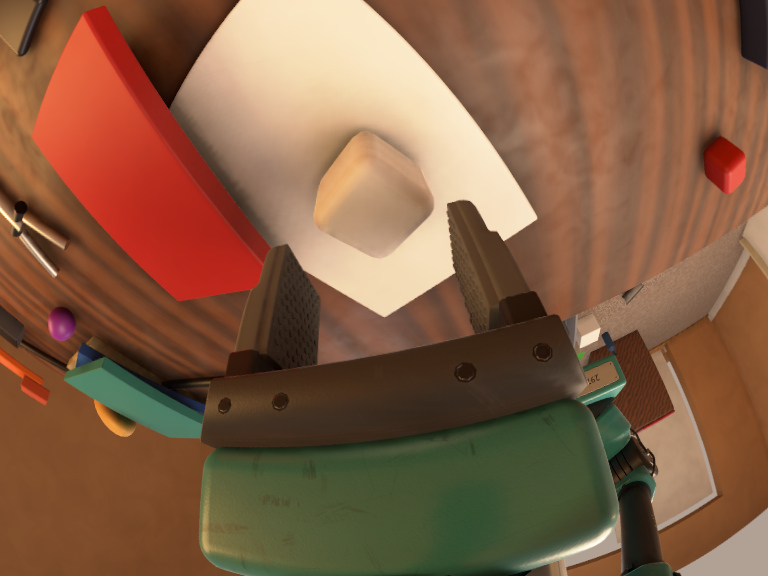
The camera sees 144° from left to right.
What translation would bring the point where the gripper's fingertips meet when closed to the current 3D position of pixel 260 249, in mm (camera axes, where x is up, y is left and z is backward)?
(9, 70, -39)

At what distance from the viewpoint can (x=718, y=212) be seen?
20.6 centimetres

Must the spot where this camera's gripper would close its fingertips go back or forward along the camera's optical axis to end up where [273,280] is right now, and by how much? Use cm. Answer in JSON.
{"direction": "back", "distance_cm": 2.4}

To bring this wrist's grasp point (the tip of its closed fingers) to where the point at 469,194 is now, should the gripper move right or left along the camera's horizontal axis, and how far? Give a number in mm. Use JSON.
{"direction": "right", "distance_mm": 56}

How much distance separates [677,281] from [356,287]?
2798mm

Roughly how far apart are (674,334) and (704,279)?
1166mm

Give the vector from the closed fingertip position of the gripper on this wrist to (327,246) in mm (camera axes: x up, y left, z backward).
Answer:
(14, 34, -68)

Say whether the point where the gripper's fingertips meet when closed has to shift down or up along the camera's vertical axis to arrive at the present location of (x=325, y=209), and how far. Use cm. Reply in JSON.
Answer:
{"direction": "up", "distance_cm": 2.0}

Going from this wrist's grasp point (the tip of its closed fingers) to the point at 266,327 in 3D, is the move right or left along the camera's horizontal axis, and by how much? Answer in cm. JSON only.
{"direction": "left", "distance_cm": 3.4}

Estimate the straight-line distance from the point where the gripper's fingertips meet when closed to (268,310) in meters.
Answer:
0.05

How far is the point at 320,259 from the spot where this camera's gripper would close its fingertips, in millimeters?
86

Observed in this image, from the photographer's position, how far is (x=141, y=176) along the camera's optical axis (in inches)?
4.81

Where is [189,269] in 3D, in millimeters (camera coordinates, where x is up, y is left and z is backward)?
(13, 139, -186)

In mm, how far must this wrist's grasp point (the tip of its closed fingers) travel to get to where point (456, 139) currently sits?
81

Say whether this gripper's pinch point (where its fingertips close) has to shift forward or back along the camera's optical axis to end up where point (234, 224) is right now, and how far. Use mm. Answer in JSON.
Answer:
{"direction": "forward", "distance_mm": 20}

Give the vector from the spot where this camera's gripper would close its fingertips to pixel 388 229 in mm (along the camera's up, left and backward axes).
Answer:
(13, -6, -6)

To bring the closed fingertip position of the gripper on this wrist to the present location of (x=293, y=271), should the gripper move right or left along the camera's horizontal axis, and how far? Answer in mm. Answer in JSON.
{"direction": "left", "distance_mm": 34}

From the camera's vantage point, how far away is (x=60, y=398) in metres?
1.58

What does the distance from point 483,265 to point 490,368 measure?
37 millimetres

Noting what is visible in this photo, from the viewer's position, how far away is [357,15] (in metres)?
0.10
